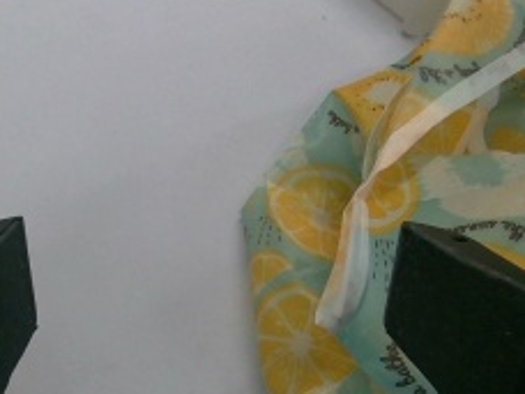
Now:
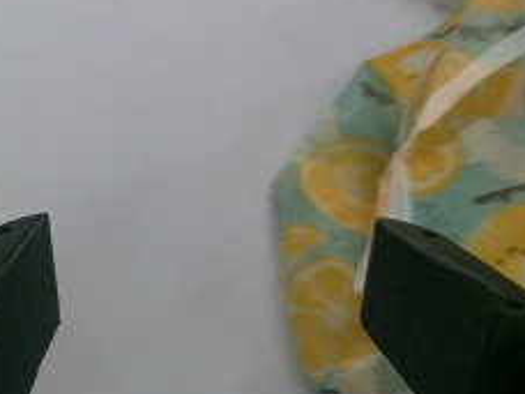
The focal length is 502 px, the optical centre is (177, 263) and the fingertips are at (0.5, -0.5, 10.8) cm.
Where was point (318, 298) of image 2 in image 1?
[284, 325]
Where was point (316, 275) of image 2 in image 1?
[282, 302]
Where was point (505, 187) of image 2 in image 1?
[457, 225]
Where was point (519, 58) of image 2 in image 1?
[475, 100]
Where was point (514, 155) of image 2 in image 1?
[468, 193]
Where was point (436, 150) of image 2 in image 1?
[396, 187]
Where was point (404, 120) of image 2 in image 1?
[368, 151]
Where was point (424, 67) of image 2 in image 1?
[388, 99]
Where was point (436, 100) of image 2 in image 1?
[396, 139]
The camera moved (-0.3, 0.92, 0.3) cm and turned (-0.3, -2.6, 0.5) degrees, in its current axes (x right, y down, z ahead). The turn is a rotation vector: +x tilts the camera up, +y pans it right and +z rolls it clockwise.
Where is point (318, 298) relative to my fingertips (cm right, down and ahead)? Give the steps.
In image 1: (284, 325)
Lens distortion: small
Corrected for the turn = (284, 325) rotated by (0.3, 2.6, -0.5) degrees = (309, 322)
Shift in y = 322 - 298 = 24 px
Pixels from centre = 322 - 263 = 59 px
Depth = (focal length * move down - pixels from centre * move ahead) / shift = (502 * 0.92 - 59 * 0.3) / 24 = (461.84 - 17.7) / 24 = 444.14 / 24 = 18.5 cm
Right of the camera = (x - centre x) * depth / focal length = (318 - 177) * 18.5 / 502 = 5.2 cm
Down from the camera = (y - centre y) * depth / focal length = (298 - 263) * 18.5 / 502 = 1.3 cm
Offset = (right, down, depth) - fingertips = (5.2, 1.3, 18.5) - (0.5, -0.5, 10.8) = (4.7, 1.8, 7.7) cm
If I closed now, would that point be between the fingertips? no
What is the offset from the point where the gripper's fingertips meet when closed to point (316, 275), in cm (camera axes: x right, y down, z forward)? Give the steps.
In image 1: (282, 302)
Lens distortion: small
Corrected for the turn = (282, 302) rotated by (0.3, 2.6, -0.5) degrees = (306, 299)
Shift in y = 299 - 275 = 24 px
Pixels from centre = 299 - 263 = 36 px
Depth = (focal length * move down - pixels from centre * move ahead) / shift = (502 * 0.92 - 36 * 0.3) / 24 = (461.84 - 10.8) / 24 = 451.04 / 24 = 18.8 cm
Right of the camera = (x - centre x) * depth / focal length = (316 - 177) * 18.8 / 502 = 5.2 cm
Down from the camera = (y - centre y) * depth / focal length = (275 - 263) * 18.8 / 502 = 0.4 cm
Offset = (right, down, depth) - fingertips = (5.2, 0.4, 18.8) - (0.5, -0.5, 10.8) = (4.7, 0.9, 8.0) cm
If I closed now, would that point be between the fingertips? no
